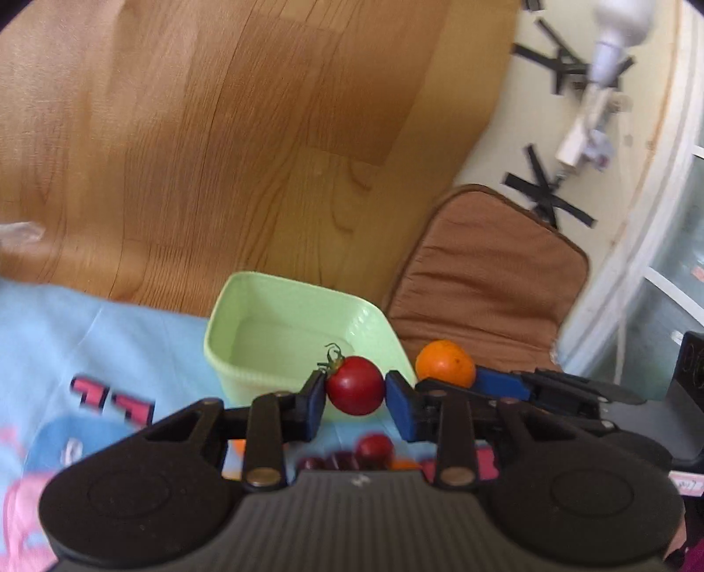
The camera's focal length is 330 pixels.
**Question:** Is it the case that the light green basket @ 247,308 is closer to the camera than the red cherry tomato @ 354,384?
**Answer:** no

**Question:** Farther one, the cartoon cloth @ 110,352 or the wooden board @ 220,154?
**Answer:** wooden board

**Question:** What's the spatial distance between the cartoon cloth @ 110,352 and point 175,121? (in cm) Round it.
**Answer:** 22

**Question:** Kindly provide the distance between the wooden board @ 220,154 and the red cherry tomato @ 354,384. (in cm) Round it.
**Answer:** 26

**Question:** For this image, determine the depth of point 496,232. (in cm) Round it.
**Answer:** 38

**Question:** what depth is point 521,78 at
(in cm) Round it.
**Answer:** 29

